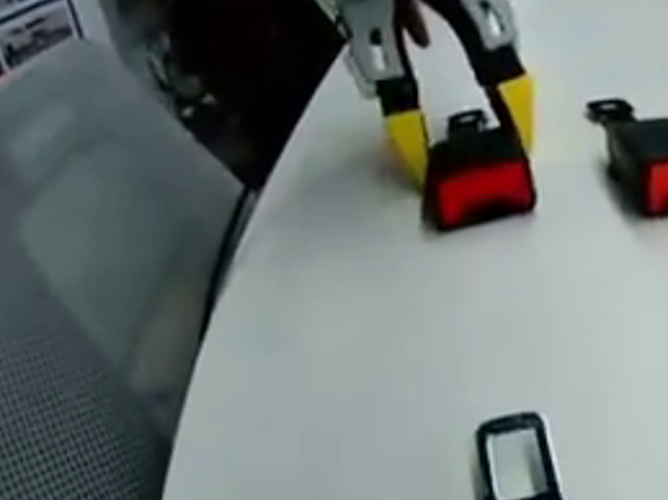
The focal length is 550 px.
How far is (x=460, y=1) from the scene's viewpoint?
0.968ft

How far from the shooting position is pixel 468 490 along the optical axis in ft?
0.476

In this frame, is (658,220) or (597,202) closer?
(658,220)

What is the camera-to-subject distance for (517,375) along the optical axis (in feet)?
0.569

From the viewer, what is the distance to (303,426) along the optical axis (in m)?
0.196

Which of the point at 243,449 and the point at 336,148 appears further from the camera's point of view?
the point at 336,148

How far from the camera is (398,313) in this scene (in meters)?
0.227

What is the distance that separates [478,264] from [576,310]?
0.183 ft

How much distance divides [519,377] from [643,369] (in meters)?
0.043

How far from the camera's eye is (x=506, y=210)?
0.255 metres

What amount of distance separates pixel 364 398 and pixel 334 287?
79 mm

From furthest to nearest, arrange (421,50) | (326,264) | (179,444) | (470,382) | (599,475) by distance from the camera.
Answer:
(421,50) > (326,264) > (179,444) > (470,382) > (599,475)

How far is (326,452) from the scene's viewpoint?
7.14 inches

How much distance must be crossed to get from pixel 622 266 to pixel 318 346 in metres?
0.131

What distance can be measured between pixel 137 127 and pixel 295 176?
1.733 m

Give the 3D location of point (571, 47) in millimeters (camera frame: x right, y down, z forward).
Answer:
(216, -219, 496)

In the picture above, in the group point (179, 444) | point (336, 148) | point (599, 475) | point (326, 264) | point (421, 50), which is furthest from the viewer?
point (421, 50)

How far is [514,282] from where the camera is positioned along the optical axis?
21.4 centimetres

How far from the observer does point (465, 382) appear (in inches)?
7.10

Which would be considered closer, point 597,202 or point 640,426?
point 640,426

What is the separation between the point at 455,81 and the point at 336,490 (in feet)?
1.357

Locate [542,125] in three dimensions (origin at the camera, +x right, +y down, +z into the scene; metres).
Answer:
(0.131, -0.088, 0.340)

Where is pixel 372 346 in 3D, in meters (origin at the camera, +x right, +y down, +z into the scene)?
(0.016, 0.039, 0.217)
